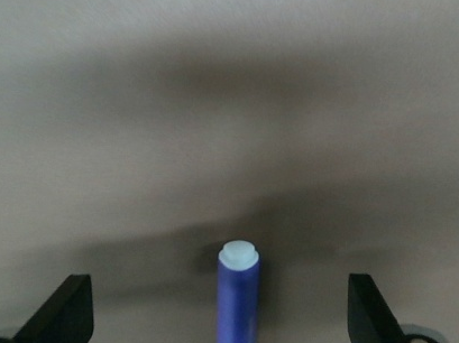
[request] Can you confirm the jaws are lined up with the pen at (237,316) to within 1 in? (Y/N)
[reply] Y.
